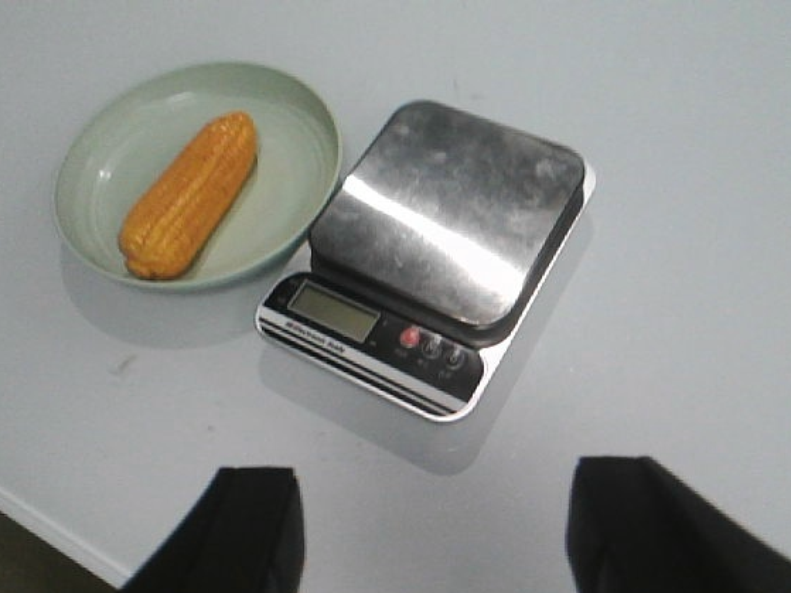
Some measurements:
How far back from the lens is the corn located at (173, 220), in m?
0.435m
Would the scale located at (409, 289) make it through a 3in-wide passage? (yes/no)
no
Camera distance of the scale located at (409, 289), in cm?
40.3cm
